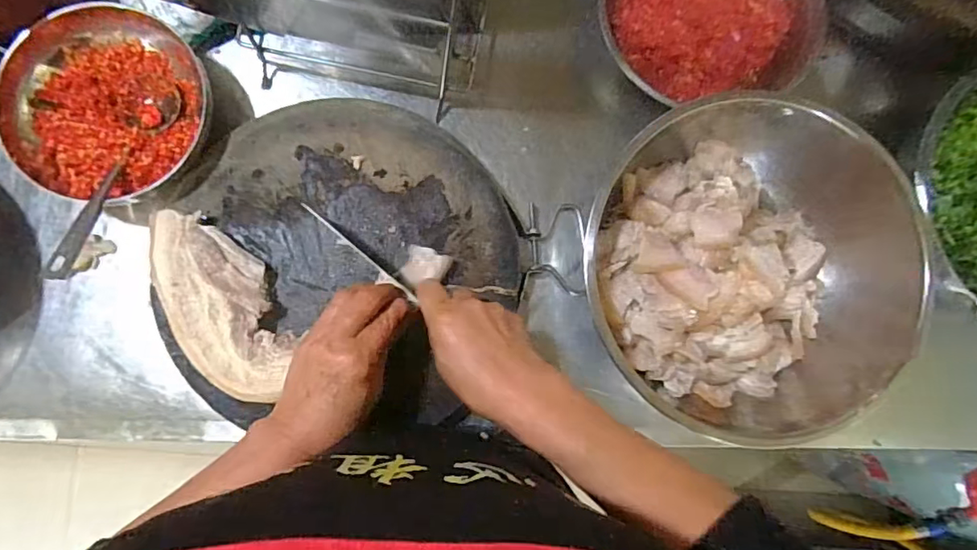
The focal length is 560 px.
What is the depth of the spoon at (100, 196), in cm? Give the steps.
Edge pixels: (175, 89), (47, 279)
Real span across the line of sight ≈ 19.6 cm
Span in pixels = √((175 - 47)² + (279 - 89)²) = 229 px
Depth = focal length · real span / span in pixels = 560 · 19.6 / 229 = 47.9 cm
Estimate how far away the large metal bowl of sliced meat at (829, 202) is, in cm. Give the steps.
Edge pixels: (755, 93), (755, 446)
Real span across the line of sight ≈ 32.0 cm
Span in pixels = 446 - 93 = 353 px
Depth = focal length · real span / span in pixels = 560 · 32.0 / 353 = 50.8 cm
